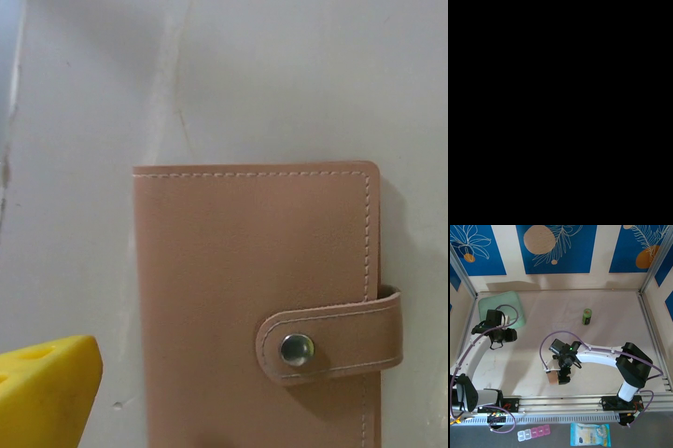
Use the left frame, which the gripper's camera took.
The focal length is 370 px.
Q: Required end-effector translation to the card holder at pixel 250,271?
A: 0.9 centimetres left, 1.4 centimetres up and 1.7 centimetres forward to reach the card holder at pixel 250,271.
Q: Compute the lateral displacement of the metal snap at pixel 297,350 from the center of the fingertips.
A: That's 0.4 centimetres right.
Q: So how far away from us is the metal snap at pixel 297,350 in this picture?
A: The camera is 10.1 centimetres from the metal snap at pixel 297,350.
